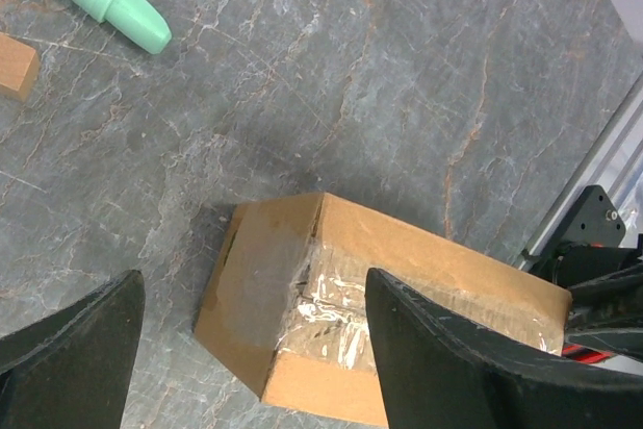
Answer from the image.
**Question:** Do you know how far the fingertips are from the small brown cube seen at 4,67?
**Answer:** Around 185 millimetres

